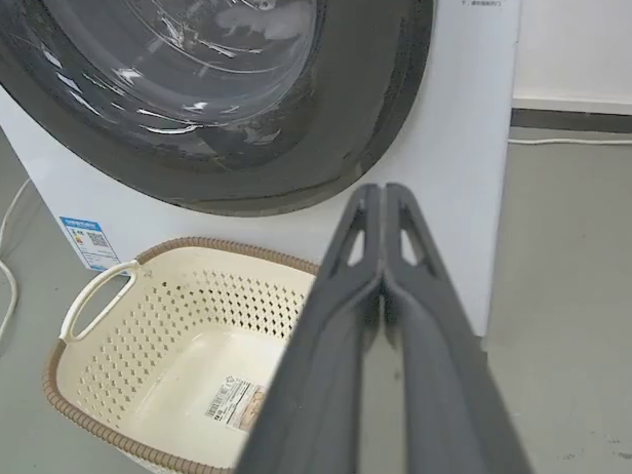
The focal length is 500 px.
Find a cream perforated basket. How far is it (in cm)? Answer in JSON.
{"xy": [160, 372], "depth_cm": 64.2}
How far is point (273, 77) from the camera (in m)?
0.494
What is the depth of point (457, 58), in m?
0.410
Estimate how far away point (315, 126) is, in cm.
44.5
